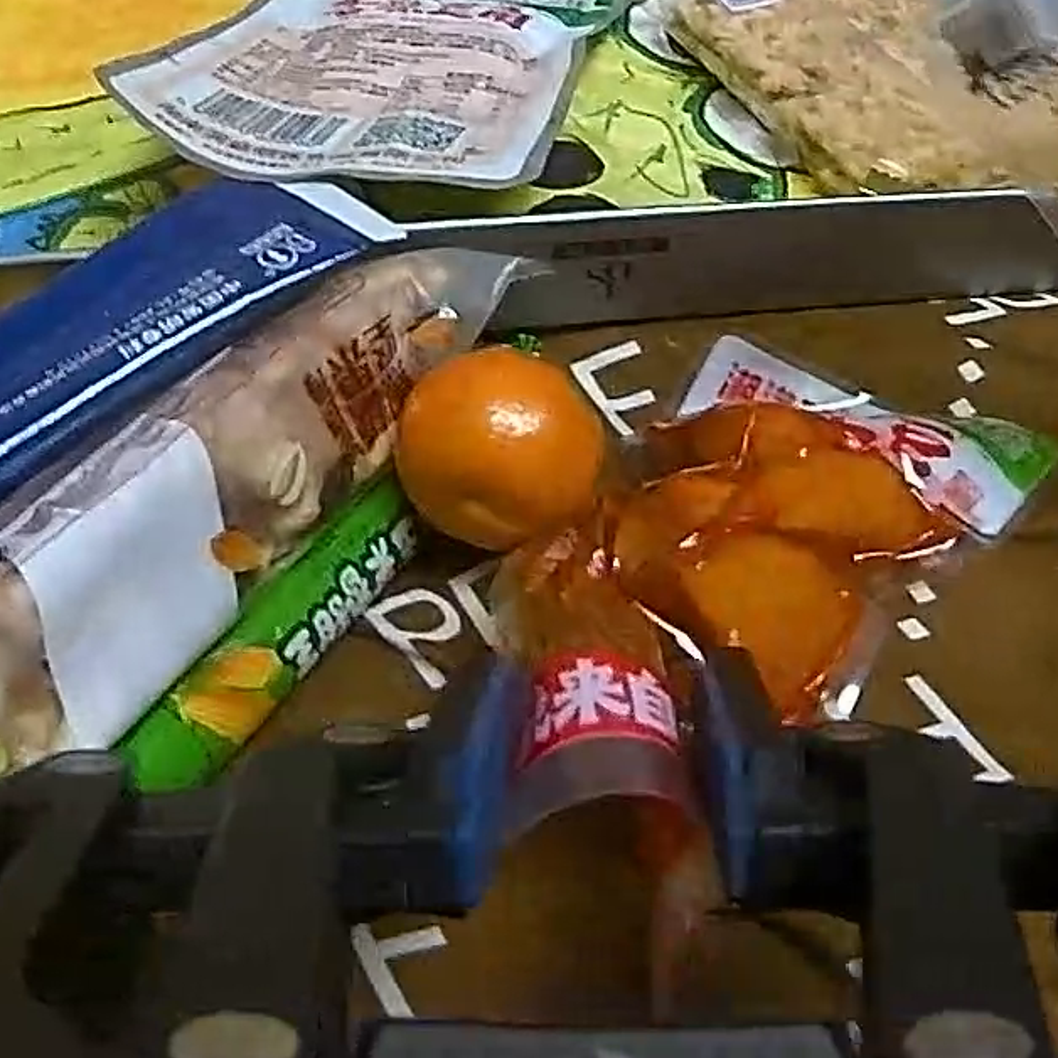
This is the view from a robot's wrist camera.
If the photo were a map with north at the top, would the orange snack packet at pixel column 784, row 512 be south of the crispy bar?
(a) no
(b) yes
b
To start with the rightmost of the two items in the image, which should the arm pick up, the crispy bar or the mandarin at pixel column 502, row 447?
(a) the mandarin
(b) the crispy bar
b
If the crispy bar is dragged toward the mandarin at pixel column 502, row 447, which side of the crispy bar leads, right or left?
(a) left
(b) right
a
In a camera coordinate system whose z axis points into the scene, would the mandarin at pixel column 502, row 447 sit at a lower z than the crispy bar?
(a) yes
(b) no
a
